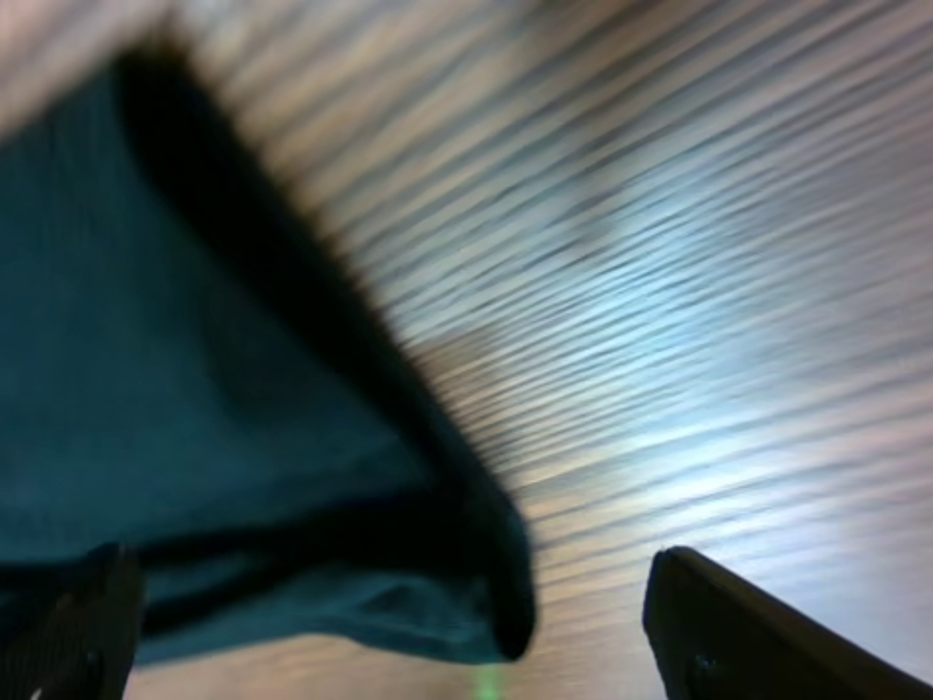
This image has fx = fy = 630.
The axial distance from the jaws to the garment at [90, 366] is 6.2cm.
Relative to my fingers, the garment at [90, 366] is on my left.
